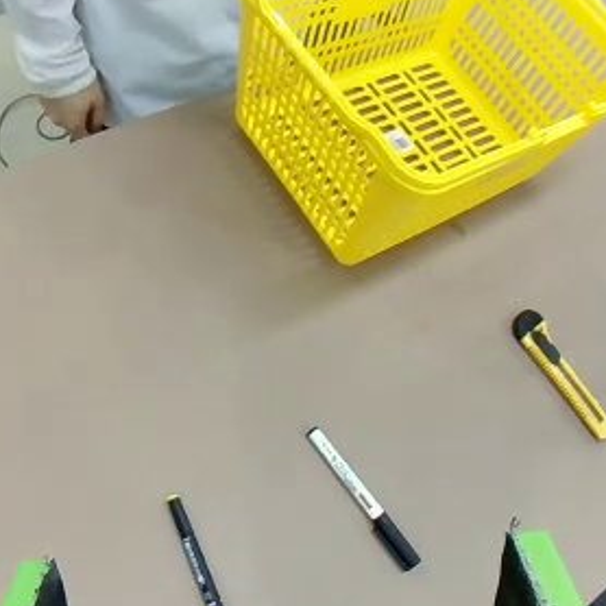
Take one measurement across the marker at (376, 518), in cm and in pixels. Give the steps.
Actual span ≈ 13.9 cm
Edges: (310, 430), (414, 568)
Span in pixels = √((414 - 310)² + (568 - 430)²) = 173 px
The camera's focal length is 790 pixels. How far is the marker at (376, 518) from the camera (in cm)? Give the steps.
Depth = focal length × actual span / span in pixels = 790 × 13.9 / 173 = 63.5 cm
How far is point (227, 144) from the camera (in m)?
0.735
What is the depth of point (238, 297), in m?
0.670
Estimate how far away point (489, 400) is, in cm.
67.6
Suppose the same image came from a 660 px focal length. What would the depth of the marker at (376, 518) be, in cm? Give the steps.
Depth = focal length × actual span / span in pixels = 660 × 13.9 / 173 = 53.0 cm
